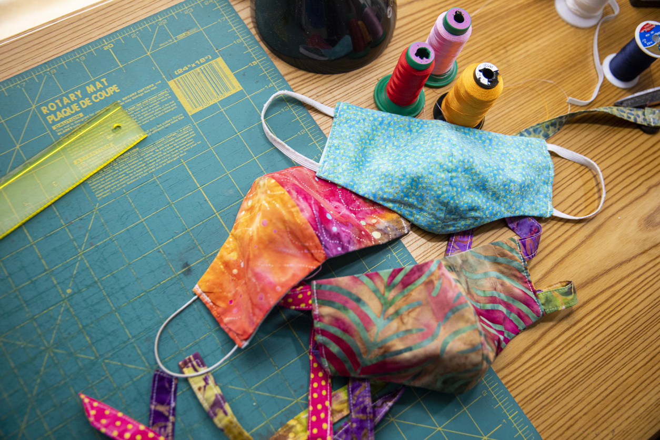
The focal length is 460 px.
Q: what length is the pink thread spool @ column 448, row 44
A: 6.9 cm
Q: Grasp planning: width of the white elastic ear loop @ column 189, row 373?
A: 6.2 cm
